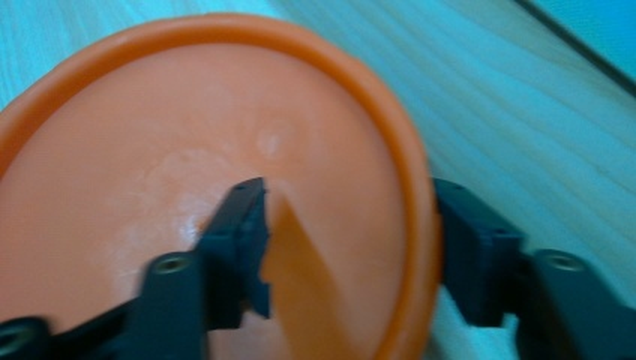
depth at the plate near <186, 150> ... 4.2 inches
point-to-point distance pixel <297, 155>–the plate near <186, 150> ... 1.5 inches
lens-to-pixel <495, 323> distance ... 2.7 inches
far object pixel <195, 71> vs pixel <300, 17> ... pixel <300, 17>
